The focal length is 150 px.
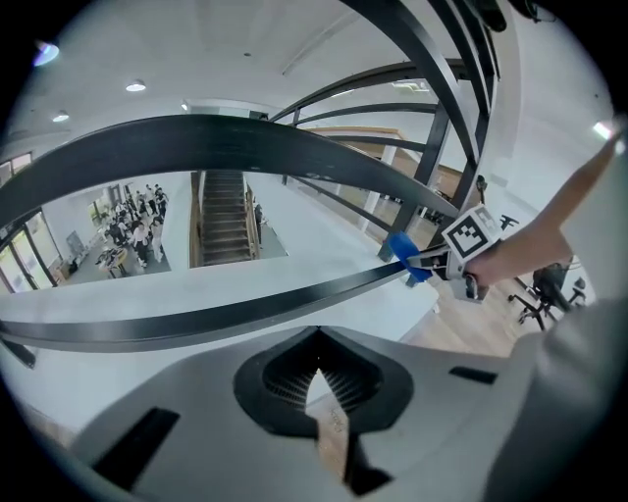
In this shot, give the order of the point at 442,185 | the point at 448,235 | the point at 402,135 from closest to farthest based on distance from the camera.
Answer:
the point at 448,235 → the point at 402,135 → the point at 442,185

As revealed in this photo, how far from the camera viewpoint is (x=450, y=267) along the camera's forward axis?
21.3 centimetres

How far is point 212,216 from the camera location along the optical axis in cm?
348.3

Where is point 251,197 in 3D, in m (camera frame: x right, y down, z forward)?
(-1.660, -1.382, 3.479)

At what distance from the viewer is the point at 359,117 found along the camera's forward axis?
4385mm

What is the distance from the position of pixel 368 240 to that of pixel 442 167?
13.378 ft

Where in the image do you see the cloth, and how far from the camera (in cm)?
(400, 249), 34.7 cm

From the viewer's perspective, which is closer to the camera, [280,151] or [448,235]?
[280,151]

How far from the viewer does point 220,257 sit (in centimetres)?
326.4

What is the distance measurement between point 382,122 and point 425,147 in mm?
5506

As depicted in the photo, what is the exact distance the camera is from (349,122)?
4812 mm

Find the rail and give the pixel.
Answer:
(249, 313)

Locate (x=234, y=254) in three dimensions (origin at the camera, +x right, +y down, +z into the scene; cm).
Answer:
(-208.3, 7.5, 344.7)

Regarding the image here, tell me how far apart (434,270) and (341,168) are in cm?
29.2

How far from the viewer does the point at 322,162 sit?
0.154 m

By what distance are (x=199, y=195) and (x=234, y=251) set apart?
6.221ft

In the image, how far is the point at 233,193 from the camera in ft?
13.071

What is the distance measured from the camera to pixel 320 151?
0.150 m

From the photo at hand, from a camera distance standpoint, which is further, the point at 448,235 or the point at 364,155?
the point at 448,235
